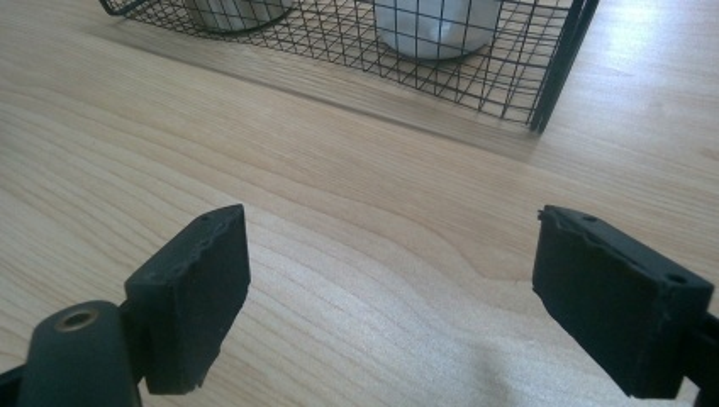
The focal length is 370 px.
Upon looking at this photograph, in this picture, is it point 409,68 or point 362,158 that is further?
point 409,68

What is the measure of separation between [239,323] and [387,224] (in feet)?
0.25

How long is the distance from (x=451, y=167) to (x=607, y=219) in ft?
0.23

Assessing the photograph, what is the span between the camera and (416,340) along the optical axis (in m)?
0.14

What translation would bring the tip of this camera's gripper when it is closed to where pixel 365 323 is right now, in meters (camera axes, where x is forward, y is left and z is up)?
(0.031, 0.006, -0.040)

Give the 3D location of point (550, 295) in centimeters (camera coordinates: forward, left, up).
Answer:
(9.2, -4.8, -2.3)

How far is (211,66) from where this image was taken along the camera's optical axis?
26.7cm

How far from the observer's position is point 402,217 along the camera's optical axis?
17.1cm

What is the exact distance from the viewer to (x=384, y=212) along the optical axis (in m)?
0.17

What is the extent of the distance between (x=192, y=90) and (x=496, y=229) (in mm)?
215

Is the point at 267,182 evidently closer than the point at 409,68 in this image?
Yes

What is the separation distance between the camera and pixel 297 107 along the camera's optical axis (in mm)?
228

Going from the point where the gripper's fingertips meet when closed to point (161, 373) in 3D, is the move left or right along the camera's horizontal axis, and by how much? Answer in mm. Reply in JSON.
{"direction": "left", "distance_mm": 44}

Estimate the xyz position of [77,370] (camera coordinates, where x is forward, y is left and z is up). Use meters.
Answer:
(0.049, 0.038, -0.023)

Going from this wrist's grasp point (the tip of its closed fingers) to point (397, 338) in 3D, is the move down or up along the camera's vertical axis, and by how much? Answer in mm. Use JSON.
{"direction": "down", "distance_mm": 44}

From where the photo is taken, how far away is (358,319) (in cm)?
14.4

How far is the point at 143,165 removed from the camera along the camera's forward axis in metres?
0.21

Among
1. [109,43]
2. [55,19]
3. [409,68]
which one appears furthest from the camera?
[55,19]

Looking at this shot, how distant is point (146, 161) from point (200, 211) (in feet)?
0.19

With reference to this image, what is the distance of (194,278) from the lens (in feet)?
0.23

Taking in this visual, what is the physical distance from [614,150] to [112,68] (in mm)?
341

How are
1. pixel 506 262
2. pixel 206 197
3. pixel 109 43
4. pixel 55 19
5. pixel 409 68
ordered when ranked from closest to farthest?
pixel 506 262 → pixel 206 197 → pixel 409 68 → pixel 109 43 → pixel 55 19

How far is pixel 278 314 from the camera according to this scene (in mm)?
149

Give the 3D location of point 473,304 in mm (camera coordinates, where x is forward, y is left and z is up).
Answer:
(143, -45, -39)

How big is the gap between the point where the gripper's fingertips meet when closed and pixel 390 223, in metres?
0.06

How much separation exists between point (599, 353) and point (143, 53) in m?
0.34

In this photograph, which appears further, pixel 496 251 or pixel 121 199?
pixel 121 199
